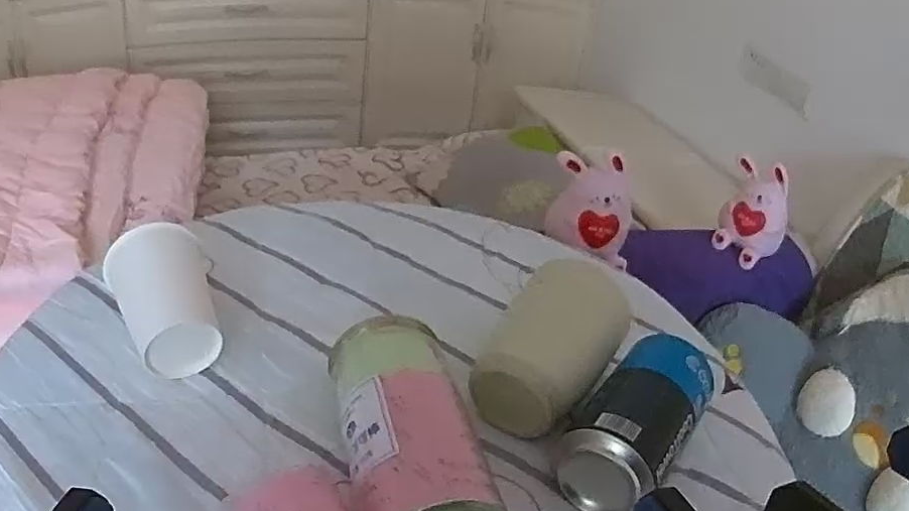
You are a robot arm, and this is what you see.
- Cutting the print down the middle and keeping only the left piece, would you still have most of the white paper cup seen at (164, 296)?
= yes
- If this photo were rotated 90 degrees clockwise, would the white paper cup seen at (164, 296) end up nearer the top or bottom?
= top
